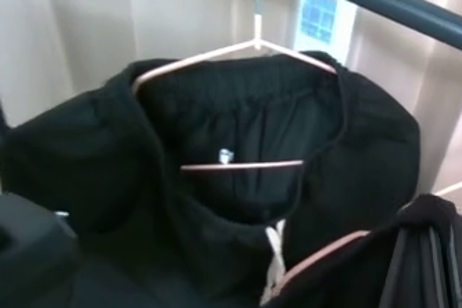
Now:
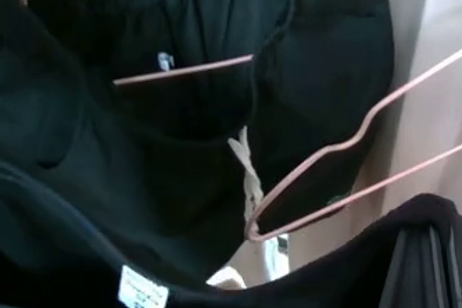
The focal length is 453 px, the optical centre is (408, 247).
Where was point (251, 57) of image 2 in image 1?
[302, 162]
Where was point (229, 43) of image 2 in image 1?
[281, 149]
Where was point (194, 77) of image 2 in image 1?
[246, 172]
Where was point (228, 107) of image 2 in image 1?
[270, 201]
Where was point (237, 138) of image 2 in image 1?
[275, 227]
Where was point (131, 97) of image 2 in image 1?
[192, 181]
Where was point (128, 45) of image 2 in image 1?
[200, 139]
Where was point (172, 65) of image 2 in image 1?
[230, 160]
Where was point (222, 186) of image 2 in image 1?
[249, 271]
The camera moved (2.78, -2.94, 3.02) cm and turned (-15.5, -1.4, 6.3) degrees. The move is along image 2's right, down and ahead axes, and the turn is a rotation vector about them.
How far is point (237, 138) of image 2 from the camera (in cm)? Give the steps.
Same point in image 1: (275, 227)
Lens distortion: small
With the camera's turn undone = (275, 227) rotated by (15.5, 1.4, -6.3) degrees = (273, 116)
Parallax in x = 273 - 237 = 36 px
Pixels from centre = 273 - 408 = -135 px
Depth = (focal length * move right - pixels from centre * move ahead) / parallax = (453 * 2.78 - (-135) * 3.02) / 36 = (1259.34 - (-407.7)) / 36 = 1667.04 / 36 = 46.3 cm
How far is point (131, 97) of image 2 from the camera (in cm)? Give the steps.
Same point in image 1: (192, 181)
Lens distortion: too large to triangulate
Depth by eye ~ 42.6 cm
